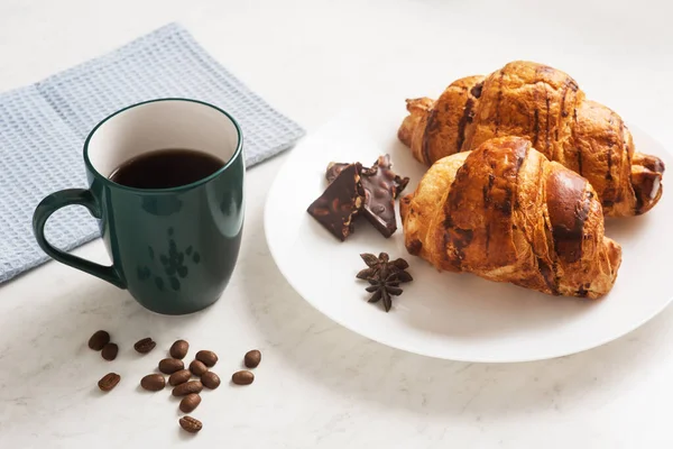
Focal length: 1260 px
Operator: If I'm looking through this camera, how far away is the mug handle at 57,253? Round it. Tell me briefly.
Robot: I'd say 0.64 meters.
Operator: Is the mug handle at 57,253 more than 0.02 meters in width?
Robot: Yep
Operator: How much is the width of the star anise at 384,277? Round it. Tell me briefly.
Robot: I'd say 0.03 meters.
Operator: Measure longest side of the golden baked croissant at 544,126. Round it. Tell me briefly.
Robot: Approximately 0.15 meters.
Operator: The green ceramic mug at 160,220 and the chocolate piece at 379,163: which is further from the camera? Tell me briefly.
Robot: I'd go with the chocolate piece.
